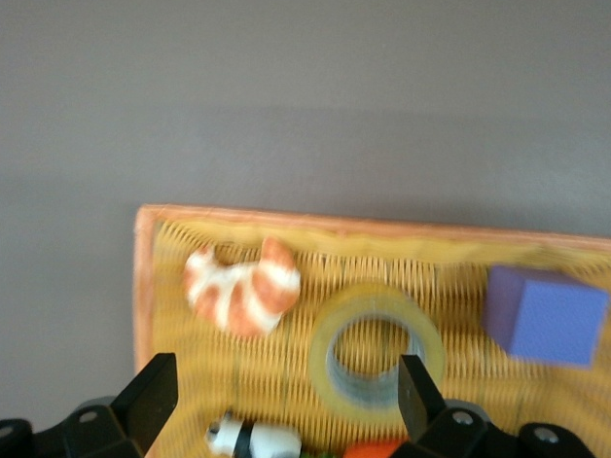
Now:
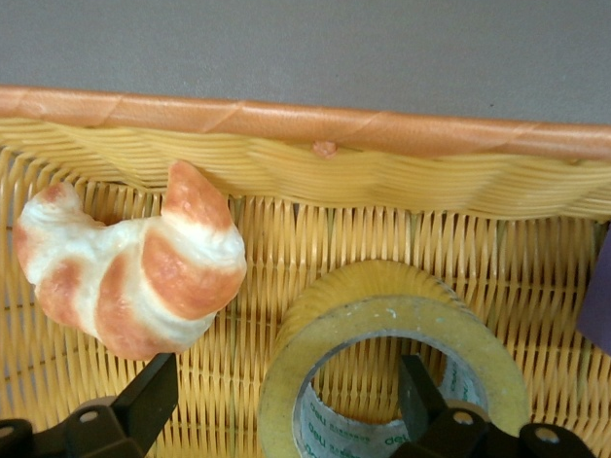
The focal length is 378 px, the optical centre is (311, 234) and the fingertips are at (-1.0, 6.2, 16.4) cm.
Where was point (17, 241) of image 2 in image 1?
[185, 276]
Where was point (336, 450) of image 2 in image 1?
[349, 383]
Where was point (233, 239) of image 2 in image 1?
[295, 275]
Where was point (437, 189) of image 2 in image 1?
[397, 249]
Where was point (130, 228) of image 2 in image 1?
[241, 268]
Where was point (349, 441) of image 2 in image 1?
[356, 381]
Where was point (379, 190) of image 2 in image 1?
[369, 248]
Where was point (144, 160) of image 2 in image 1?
[250, 234]
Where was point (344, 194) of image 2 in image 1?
[351, 250]
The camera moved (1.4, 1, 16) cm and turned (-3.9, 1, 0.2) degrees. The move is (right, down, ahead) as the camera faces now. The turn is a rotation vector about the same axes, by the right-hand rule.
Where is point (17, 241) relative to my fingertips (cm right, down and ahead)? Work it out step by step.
Match in image 1: (185, 276)
Lens distortion: small
Without the rotation = (185, 276) rotated by (3.9, -1, -0.2) degrees = (178, 251)
Disparity in x = 178 - 17 = 161 px
Pixels from centre = 178 - 311 = -133 px
Depth = (focal length × move right - pixels from centre × move ahead) / disparity = (378 × 1.4 - (-133) × 16) / 161 = (529.2 - (-2128)) / 161 = 2657.2 / 161 = 16.5 cm
Right of the camera ≈ -13.0 cm
Down from the camera ≈ 0.3 cm
Offset = (right, down, depth) - fingertips = (-13.0, 0.3, 16.5) - (-1.0, 6.2, 16.4) = (-12.0, -5.9, 0.1) cm
Is that point where the fingertips would close? no
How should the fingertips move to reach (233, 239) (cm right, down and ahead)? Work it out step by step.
Match in image 1: (295, 275)
Lens distortion: small
Without the rotation = (295, 275) rotated by (3.9, -1, -0.2) degrees = (289, 249)
Disparity in x = 289 - 233 = 56 px
Pixels from centre = 289 - 311 = -22 px
Depth = (focal length × move right - pixels from centre × move ahead) / disparity = (378 × 1.4 - (-22) × 16) / 56 = (529.2 - (-352)) / 56 = 881.2 / 56 = 15.7 cm
Right of the camera = (x - centre x) × depth / focal length = (233 - 311) × 15.7 / 378 = -3.2 cm
Down from the camera = (y - centre y) × depth / focal length = (239 - 234) × 15.7 / 378 = 0.2 cm
Offset = (right, down, depth) - fingertips = (-3.2, 0.2, 15.7) - (-1.0, 6.2, 16.4) = (-2.2, -6.0, -0.7) cm
Is that point where the fingertips would close? no
